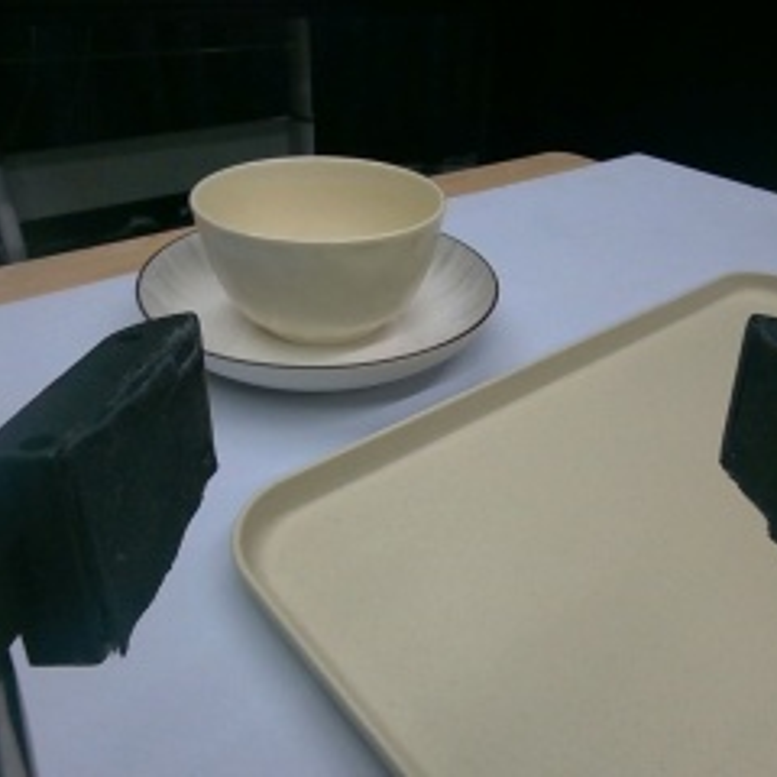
Ignore everything else; how wide is the cream bowl at (318, 225)? (in mm) Tell me briefly.
Measured across, the cream bowl at (318, 225) comes to 103 millimetres.
Identify whichever of the tray at (529, 587) and the cream bowl at (318, 225) lies farther from the camera. Use a full sentence.
Comparing the tray at (529, 587) with the cream bowl at (318, 225), the object at greater depth is the cream bowl.
